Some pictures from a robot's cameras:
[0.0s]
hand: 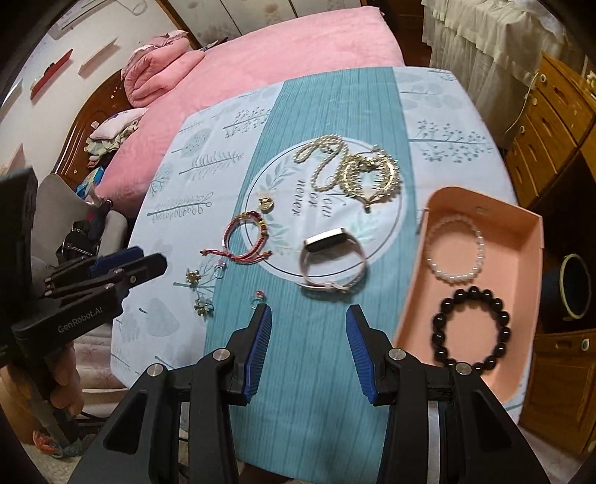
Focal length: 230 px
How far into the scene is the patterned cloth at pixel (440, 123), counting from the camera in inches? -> 9.8 inches
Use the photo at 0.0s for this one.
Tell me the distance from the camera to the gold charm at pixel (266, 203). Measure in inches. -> 11.0 inches
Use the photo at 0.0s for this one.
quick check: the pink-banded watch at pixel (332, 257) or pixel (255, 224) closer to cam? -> the pink-banded watch at pixel (332, 257)
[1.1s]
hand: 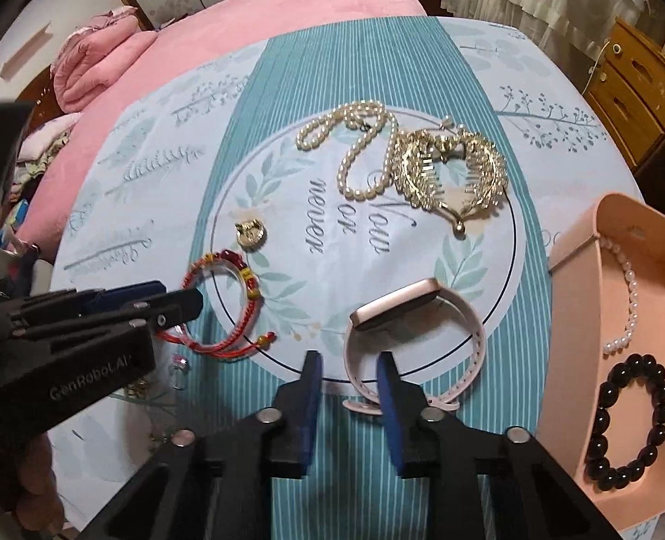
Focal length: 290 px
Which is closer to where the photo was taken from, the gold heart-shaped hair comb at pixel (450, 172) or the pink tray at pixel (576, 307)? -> the pink tray
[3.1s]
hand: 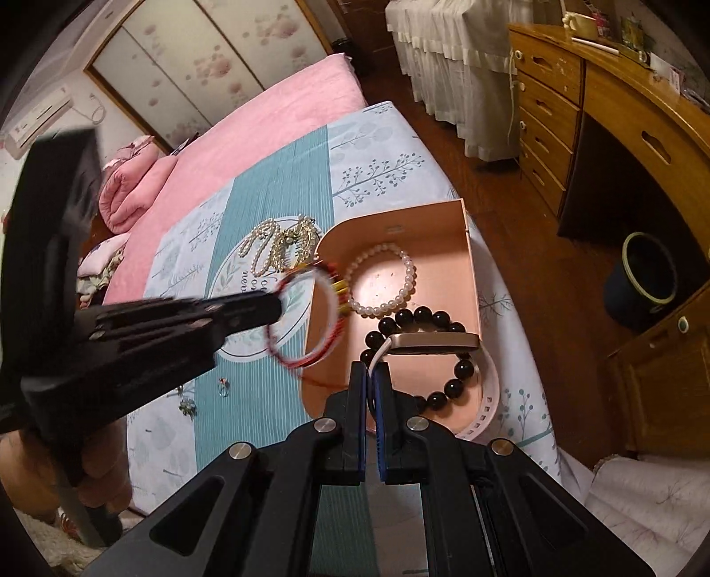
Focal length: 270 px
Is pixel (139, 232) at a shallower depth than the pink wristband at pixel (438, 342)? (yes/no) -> no
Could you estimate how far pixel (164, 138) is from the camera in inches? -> 77.8 inches
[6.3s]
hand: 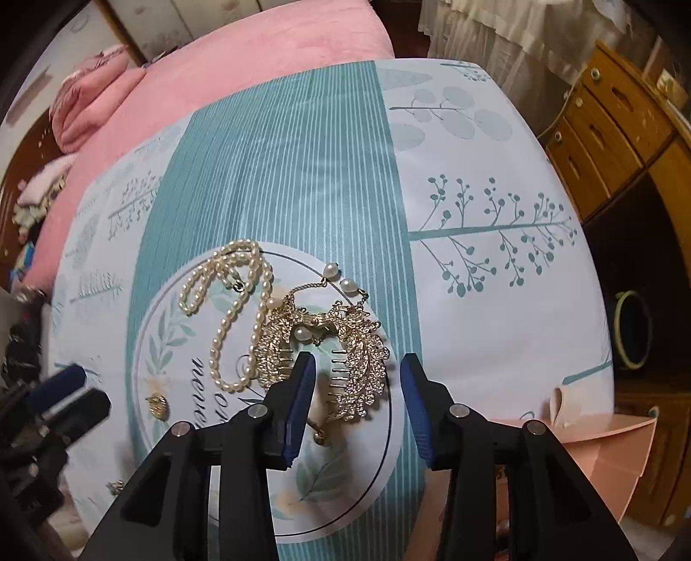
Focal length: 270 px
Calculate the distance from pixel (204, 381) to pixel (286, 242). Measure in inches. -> 4.1 inches
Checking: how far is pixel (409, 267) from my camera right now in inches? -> 5.8 inches
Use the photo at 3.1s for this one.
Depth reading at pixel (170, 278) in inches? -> 17.5 inches
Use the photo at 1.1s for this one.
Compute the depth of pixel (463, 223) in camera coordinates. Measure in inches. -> 5.9 inches
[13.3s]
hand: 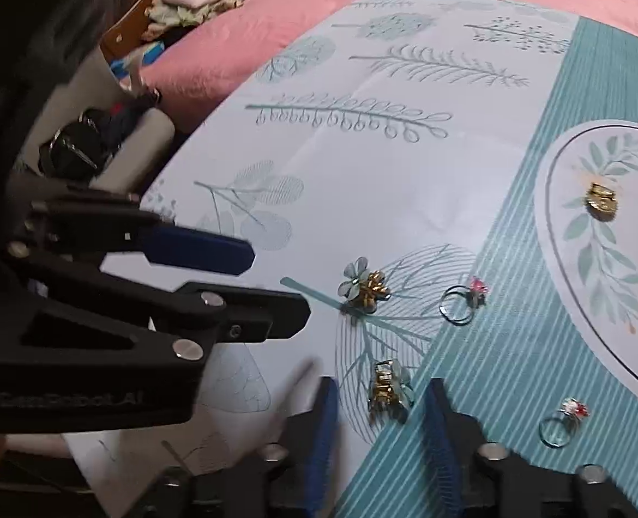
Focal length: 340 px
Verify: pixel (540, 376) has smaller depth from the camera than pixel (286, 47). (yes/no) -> yes
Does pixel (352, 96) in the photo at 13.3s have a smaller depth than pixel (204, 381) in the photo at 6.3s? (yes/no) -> no
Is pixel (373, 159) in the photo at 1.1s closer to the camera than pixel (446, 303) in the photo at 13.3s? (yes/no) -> no
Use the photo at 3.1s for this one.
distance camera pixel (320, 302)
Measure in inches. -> 8.9 inches
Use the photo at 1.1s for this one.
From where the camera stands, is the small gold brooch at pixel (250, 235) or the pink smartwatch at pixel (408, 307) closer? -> the pink smartwatch
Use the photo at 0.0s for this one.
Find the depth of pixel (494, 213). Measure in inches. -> 6.6 inches
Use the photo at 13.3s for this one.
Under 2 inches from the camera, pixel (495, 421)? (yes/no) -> no
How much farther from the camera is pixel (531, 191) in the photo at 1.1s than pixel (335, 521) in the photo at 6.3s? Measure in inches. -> 1.4 inches
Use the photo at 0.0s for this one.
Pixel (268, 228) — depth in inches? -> 10.7 inches
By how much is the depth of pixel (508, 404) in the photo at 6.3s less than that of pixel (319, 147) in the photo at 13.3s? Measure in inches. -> 3.9 inches
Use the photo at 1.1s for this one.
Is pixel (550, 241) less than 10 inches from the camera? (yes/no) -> yes
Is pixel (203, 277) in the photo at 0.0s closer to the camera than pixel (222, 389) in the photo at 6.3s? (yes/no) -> no
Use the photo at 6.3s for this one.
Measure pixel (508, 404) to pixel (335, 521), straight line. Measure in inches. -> 4.7 inches
